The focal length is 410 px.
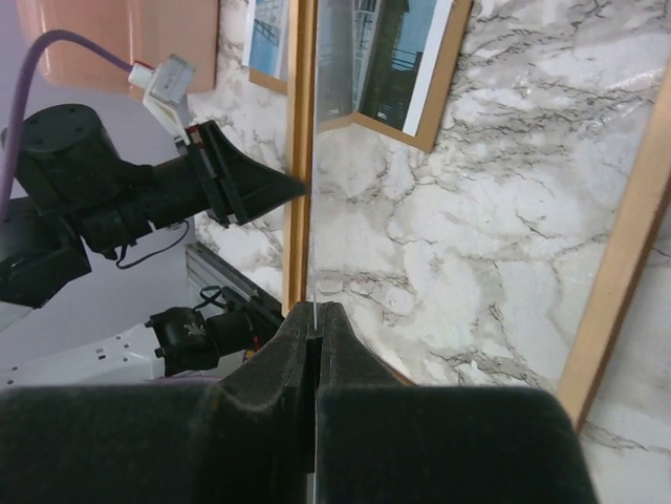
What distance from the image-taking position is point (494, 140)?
0.279m

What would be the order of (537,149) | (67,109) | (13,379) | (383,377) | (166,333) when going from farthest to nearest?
1. (166,333)
2. (13,379)
3. (67,109)
4. (537,149)
5. (383,377)

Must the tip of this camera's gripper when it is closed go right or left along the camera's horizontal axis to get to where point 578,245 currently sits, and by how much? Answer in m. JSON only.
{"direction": "right", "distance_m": 0.152}

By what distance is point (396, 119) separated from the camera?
339 mm

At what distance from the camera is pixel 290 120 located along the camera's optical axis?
1.418 ft

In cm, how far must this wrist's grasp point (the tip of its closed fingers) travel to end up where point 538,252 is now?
18.3

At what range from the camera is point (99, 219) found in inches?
13.81

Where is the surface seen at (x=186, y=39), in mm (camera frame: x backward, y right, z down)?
(-543, -203, -286)

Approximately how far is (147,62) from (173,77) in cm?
22.3

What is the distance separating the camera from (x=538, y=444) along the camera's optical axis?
3.1 centimetres

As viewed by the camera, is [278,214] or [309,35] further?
[278,214]

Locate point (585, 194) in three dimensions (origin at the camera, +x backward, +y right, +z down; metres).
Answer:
(-0.240, 0.145, -0.035)

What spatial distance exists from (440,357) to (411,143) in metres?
0.181

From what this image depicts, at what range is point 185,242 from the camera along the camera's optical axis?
0.852 meters

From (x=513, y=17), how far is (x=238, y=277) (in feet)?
1.720

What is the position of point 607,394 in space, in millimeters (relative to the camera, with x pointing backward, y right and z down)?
(-249, 165, 86)

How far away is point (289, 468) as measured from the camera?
0.062 meters

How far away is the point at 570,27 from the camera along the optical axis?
23.1cm

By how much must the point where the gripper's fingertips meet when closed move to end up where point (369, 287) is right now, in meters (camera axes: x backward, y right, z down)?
(-0.261, 0.037, 0.013)

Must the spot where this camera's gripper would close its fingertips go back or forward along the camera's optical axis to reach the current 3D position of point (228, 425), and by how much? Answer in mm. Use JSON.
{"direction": "back", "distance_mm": 111}

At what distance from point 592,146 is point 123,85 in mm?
548

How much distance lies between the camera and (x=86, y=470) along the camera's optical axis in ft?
0.098

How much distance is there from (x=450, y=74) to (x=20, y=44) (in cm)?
65.6

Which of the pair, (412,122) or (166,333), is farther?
(166,333)

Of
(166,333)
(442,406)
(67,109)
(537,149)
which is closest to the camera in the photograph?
(442,406)

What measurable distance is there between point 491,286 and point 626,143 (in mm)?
124
